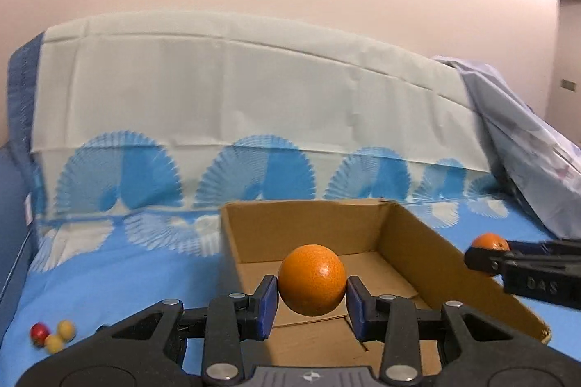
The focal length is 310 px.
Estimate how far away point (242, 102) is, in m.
0.585
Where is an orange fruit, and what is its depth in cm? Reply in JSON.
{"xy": [312, 278], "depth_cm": 14.2}
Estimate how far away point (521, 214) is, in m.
0.920
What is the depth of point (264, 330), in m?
0.103
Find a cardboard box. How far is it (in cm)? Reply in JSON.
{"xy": [382, 245], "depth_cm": 53.1}
